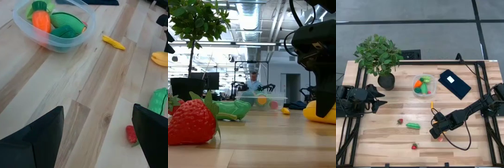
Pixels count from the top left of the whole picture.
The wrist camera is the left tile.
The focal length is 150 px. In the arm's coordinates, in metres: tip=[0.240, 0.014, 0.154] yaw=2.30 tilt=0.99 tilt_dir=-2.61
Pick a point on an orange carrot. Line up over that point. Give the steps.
Orange carrot: pixel (41, 19)
Where the gripper would land: (60, 155)
Gap right in the image ≈ -0.071 m
Gap up in the image ≈ 0.250 m
Image right, in the arm's axes = (cos(yaw), sin(yaw)) = (cos(2.30), sin(2.30)) = (-0.666, 0.746)
Image up, in the arm's axes = (-sin(yaw), cos(yaw)) = (-0.746, -0.666)
Move = gap right · image right + gap up · image up = -0.071 · (-0.666, 0.746) + 0.250 · (-0.746, -0.666) = (-0.139, -0.219) m
New position = tip + move = (0.240, 0.014) + (-0.139, -0.219) = (0.101, -0.205) m
Distance to move = √((-0.139)² + (-0.219)²) = 0.259 m
Lined up before moving (within 0.02 m)? 0.259 ≥ 0.02, so no
